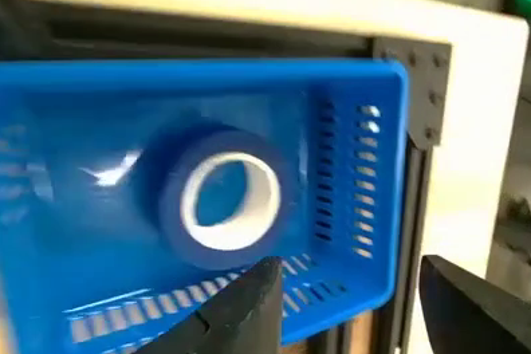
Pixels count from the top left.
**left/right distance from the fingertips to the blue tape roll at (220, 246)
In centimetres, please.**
5.2 centimetres left.

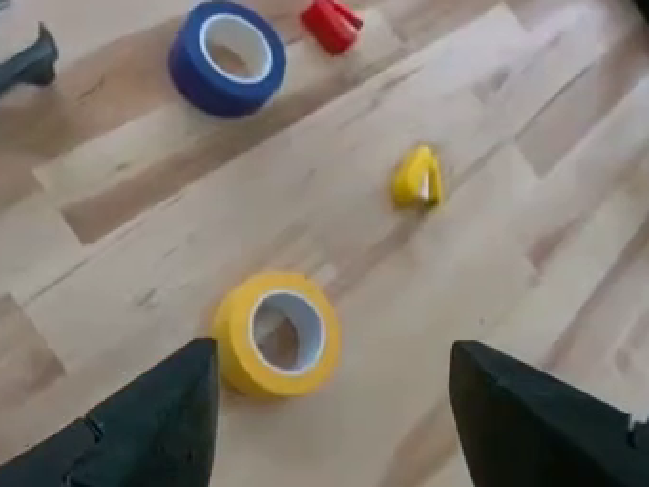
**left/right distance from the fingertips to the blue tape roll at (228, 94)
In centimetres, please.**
3.9 centimetres left.

